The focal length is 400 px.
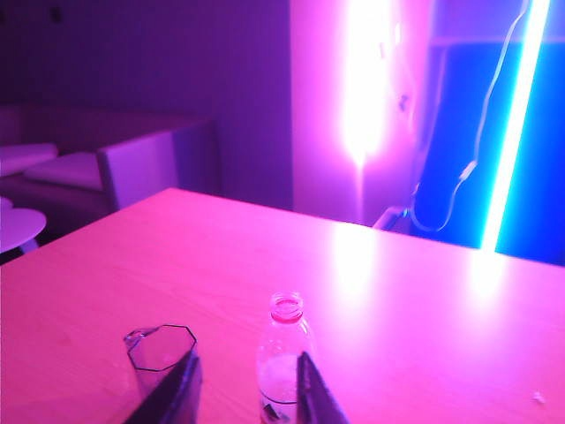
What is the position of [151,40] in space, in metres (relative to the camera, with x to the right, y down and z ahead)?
(-0.799, -1.000, 2.367)

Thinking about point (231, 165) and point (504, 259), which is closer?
point (504, 259)

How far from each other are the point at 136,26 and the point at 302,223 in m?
1.982

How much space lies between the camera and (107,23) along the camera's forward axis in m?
2.480

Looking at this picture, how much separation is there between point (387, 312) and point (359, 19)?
3.465 feet

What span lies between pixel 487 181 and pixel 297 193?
79.0 centimetres

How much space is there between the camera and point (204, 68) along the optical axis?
7.429ft

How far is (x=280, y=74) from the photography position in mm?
2049

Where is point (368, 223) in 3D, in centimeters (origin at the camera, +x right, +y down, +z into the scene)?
(33.2, 5.0, 164.5)

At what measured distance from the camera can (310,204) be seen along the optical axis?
175.7cm

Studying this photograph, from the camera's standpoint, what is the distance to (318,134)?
5.284 feet

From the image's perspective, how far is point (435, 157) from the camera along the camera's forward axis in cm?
129.8

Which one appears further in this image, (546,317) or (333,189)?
(333,189)

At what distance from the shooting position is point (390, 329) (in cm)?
66.5

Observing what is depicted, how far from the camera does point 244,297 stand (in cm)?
75.4

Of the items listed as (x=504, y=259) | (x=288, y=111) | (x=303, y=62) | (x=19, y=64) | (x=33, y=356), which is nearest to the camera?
(x=33, y=356)

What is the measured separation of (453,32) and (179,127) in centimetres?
144.7
